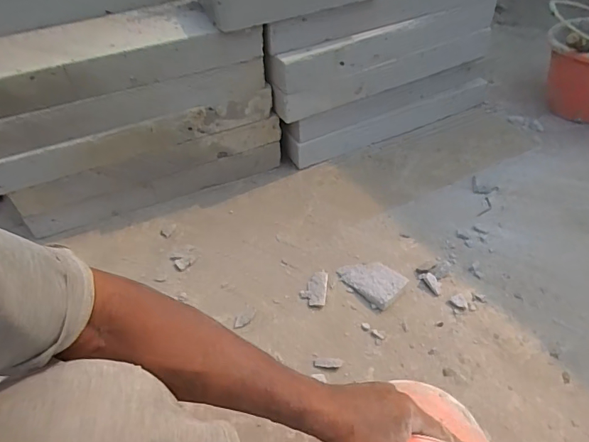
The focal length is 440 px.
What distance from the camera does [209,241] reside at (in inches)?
38.77

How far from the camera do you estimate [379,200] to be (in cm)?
107.6

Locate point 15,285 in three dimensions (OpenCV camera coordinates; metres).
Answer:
(-0.179, 0.041, 0.282)

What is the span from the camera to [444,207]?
40.41 inches

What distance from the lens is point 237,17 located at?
2.896ft

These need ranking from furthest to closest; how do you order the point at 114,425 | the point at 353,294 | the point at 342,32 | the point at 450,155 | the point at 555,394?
1. the point at 450,155
2. the point at 342,32
3. the point at 353,294
4. the point at 555,394
5. the point at 114,425

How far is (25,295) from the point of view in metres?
0.288

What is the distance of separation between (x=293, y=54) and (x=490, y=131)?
607 mm

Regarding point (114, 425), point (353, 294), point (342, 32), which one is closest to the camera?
point (114, 425)

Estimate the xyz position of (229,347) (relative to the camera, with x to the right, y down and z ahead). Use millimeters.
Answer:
(-55, 108, 380)

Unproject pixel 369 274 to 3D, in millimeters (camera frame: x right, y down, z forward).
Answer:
(148, 106, 881)

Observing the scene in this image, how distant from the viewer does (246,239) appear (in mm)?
987

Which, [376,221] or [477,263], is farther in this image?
[376,221]

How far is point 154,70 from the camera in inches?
34.37

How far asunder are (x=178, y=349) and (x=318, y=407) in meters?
0.126

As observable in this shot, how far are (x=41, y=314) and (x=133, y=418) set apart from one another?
95mm

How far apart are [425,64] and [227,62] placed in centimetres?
52.1

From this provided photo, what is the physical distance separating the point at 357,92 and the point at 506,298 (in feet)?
1.847

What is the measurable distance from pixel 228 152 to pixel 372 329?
53.9cm

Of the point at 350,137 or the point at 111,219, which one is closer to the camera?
the point at 111,219

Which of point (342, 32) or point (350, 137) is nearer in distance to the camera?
point (342, 32)

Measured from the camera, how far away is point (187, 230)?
102.1cm

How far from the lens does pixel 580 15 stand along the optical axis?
1223 mm
